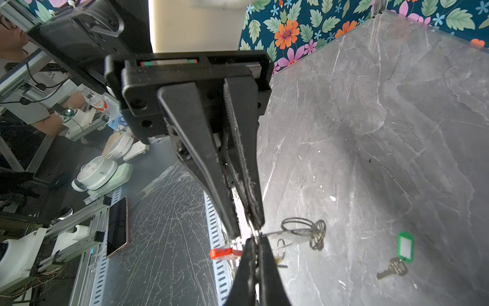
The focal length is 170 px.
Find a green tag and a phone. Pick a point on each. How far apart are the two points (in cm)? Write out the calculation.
Green tag: at (405, 239), depth ≈ 31.9 cm
Phone: at (118, 231), depth ≈ 54.3 cm
Difference in the image plane ≈ 72.0 cm
Depth difference = 54.3 - 31.9 = 22.4 cm
Straight-line distance = √(difference in the image plane² + depth difference²) = √(72.0² + 22.4²) = 75.4 cm
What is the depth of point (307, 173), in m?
0.443
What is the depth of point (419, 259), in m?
0.300
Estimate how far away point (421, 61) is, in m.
0.491
